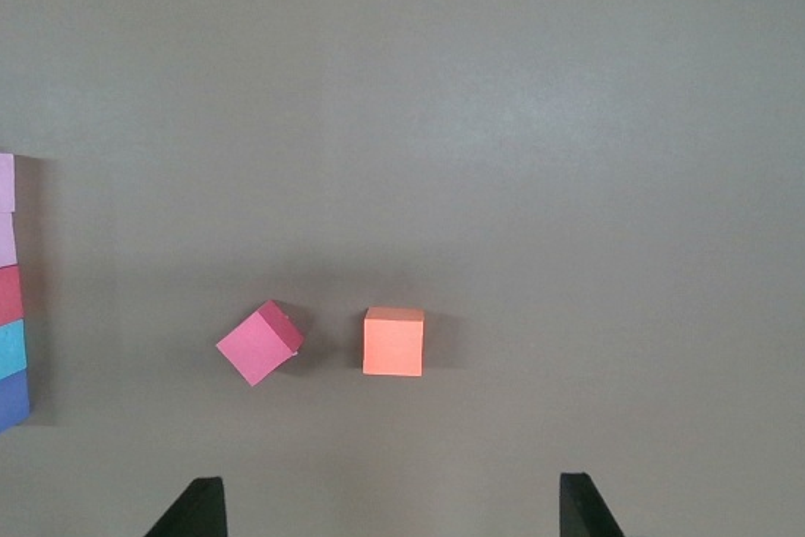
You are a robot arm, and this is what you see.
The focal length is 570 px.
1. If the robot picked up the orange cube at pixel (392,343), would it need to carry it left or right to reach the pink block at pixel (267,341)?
left
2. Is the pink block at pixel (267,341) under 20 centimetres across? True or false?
true
